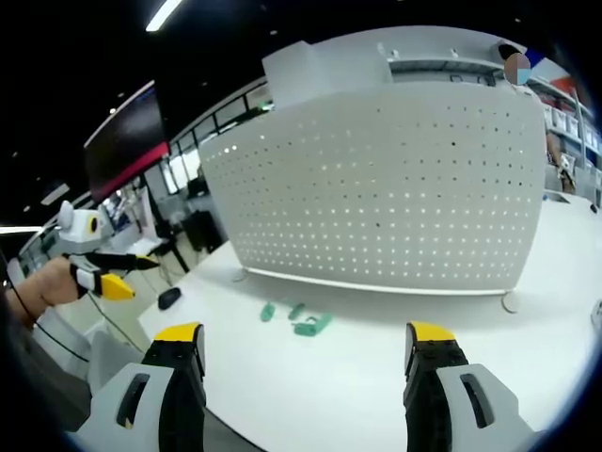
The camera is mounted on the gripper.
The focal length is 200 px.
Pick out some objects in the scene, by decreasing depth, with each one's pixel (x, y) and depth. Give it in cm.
1. black computer mouse: [169, 297]; 48.6 cm
2. green plastic part: [268, 311]; 40.2 cm
3. green plastic part: [298, 309]; 39.4 cm
4. green plastic part: [309, 330]; 33.6 cm
5. white perforated board: [422, 185]; 25.2 cm

